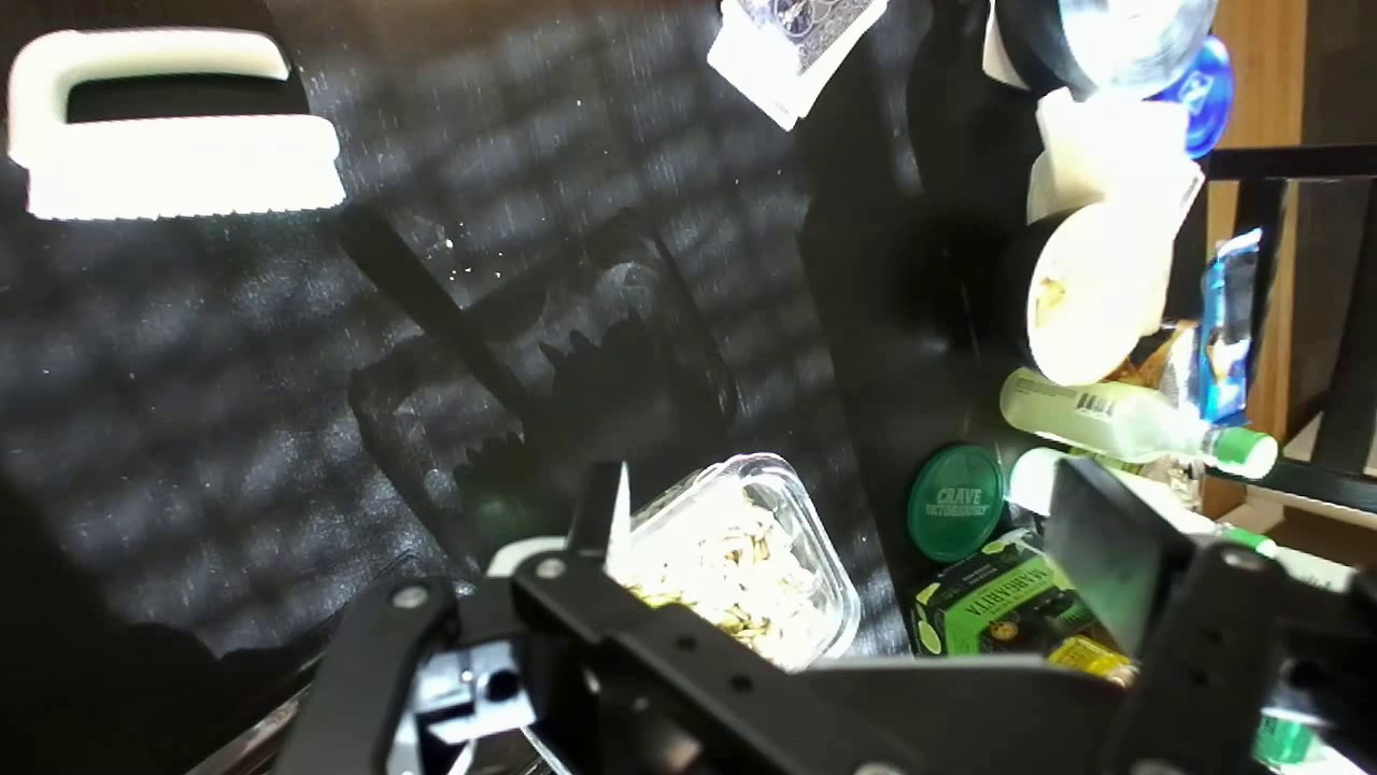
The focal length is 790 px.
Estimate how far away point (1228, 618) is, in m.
0.096
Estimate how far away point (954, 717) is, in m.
0.088
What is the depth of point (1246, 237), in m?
0.539
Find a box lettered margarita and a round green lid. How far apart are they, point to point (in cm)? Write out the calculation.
Box lettered margarita: at (984, 602), depth ≈ 52.4 cm
Round green lid: at (955, 521), depth ≈ 55.7 cm
Offset in the image plane ≈ 4.9 cm
Depth offset = 55.7 - 52.4 = 3.3 cm
Straight-line distance = √(offset in the image plane² + depth offset²) = √(4.9² + 3.3²) = 5.9 cm
